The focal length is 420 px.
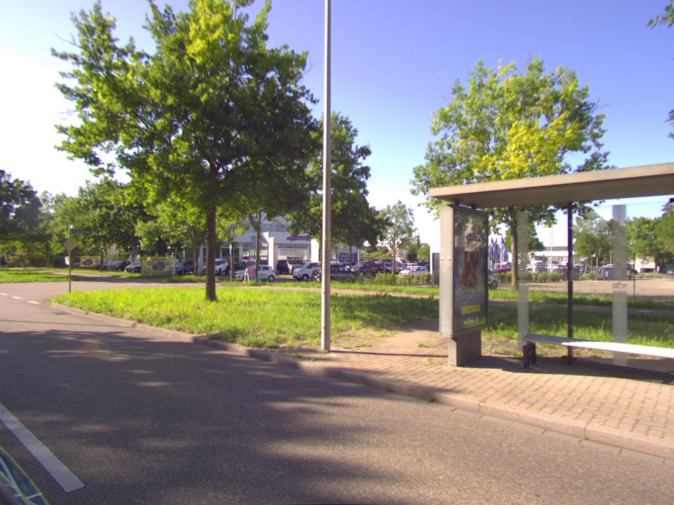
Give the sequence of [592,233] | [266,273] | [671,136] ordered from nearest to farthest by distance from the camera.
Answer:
[671,136] < [266,273] < [592,233]

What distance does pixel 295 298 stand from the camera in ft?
52.6

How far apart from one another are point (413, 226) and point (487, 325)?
89.1 ft

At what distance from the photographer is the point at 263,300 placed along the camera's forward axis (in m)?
15.0

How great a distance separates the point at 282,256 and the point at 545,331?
50.4 meters

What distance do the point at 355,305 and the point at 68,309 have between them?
9.39m

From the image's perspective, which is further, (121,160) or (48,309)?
(48,309)

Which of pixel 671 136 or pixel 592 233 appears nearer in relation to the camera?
pixel 671 136

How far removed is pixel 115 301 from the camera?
45.7 ft

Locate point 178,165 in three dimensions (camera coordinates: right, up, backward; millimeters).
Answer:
(-3886, 2084, -10287)

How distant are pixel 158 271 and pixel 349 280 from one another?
21.1 m

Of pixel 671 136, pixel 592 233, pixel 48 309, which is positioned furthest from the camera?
pixel 592 233

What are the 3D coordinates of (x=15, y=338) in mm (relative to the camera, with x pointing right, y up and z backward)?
(-6428, -1676, -8357)

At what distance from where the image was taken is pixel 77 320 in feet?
38.3

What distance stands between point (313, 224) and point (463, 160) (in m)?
11.6

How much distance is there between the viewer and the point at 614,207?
5809mm

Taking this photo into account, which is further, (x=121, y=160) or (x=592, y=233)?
(x=592, y=233)

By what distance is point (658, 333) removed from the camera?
8.04m

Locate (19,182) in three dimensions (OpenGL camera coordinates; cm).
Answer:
(-2892, 626, -3802)

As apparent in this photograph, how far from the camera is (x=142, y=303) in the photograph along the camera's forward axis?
13307mm

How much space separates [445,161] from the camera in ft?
51.8

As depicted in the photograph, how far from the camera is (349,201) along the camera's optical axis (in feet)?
86.7

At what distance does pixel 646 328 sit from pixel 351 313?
21.8ft
